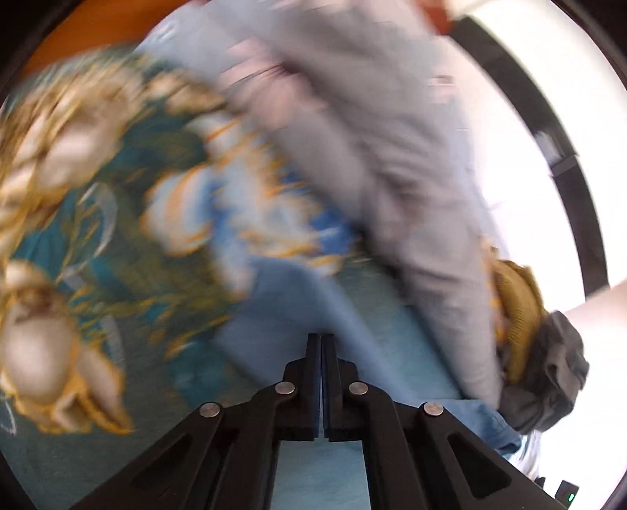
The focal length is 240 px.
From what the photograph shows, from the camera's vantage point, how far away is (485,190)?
1.098 m

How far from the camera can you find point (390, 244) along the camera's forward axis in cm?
22.7

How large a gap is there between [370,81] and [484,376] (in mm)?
398

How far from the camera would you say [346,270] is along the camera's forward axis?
22.5cm

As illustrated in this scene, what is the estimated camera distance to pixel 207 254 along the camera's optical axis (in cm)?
14.9

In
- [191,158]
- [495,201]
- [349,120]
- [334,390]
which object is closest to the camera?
[334,390]

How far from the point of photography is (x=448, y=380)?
0.874ft

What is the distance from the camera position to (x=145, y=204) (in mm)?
128

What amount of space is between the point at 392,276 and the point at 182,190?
226 millimetres

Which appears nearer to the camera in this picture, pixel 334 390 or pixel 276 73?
pixel 334 390

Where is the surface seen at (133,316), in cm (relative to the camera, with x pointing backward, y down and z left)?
(-10.6, 2.3, 10.3)

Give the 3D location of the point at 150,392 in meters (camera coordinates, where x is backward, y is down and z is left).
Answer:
(-0.096, 0.063, 0.090)

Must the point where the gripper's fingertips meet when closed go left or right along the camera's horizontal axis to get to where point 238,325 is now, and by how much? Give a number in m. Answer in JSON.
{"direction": "left", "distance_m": 0.048}

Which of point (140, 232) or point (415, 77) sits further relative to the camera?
point (415, 77)

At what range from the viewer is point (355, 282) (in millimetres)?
226

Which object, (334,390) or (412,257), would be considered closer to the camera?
(334,390)

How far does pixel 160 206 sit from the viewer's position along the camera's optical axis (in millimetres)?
135

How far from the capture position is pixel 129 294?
0.353 ft

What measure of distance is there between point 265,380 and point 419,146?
0.826ft

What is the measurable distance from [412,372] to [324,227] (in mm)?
178

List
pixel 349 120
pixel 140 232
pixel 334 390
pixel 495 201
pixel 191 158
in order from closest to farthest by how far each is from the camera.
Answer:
pixel 334 390
pixel 140 232
pixel 191 158
pixel 349 120
pixel 495 201

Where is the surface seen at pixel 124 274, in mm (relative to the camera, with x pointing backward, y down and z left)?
(-109, 0, 113)

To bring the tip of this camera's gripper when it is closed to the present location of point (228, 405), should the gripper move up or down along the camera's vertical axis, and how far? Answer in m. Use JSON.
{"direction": "down", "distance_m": 0.042}

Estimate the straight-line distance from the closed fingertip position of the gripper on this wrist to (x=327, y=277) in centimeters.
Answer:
8.3

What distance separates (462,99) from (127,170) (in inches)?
58.35

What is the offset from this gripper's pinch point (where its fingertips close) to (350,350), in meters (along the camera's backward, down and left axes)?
(-0.003, 0.009, -0.019)

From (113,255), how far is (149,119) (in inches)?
5.11
